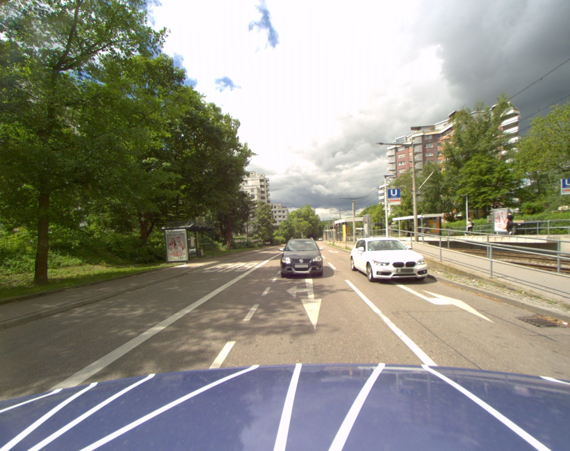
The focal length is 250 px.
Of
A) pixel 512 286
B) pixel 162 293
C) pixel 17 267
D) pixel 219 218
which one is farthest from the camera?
pixel 219 218

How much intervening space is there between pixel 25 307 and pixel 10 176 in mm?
4322

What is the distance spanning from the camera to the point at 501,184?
134 ft

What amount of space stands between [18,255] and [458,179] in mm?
65039

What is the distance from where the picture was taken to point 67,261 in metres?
14.3

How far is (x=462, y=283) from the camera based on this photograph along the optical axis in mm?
6725

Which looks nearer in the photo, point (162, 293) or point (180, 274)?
point (162, 293)

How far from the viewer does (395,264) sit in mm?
7119

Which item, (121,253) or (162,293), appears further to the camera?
(121,253)

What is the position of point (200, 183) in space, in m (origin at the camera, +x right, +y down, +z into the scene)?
(-6.20, -3.03, 18.77)

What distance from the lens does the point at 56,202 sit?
10318 millimetres

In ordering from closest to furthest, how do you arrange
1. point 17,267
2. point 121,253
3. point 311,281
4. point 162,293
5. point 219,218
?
point 162,293, point 311,281, point 17,267, point 121,253, point 219,218

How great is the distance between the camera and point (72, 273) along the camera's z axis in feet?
43.6

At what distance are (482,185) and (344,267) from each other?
46.4m

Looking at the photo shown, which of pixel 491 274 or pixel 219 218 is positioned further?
pixel 219 218

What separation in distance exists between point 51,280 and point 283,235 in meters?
64.8

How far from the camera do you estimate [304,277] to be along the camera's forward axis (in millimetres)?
9720

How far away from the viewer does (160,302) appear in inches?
273

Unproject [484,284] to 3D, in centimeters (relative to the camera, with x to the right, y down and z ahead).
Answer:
(522, 156, 601)

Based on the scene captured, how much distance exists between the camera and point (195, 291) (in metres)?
8.28

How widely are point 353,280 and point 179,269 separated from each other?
374 inches

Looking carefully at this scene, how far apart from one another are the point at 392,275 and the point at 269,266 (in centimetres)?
842

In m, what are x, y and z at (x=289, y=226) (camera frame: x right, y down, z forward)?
(1.73, 0.45, 76.98)
